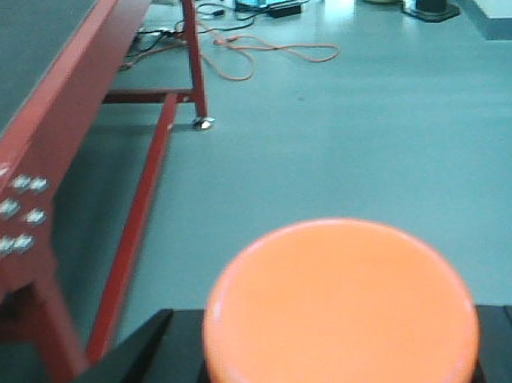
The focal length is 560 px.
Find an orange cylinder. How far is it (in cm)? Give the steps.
Pixel: (341, 357)
Opposite edges: (203, 350), (478, 350)
Span in pixels = 478 − 203 = 275 px
Real span ≈ 4.6 cm
Depth = focal length × real span / span in pixels = 560 × 4.6 / 275 = 9.4 cm
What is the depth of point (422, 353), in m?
0.092
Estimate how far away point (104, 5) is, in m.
0.992
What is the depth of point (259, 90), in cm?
227.6
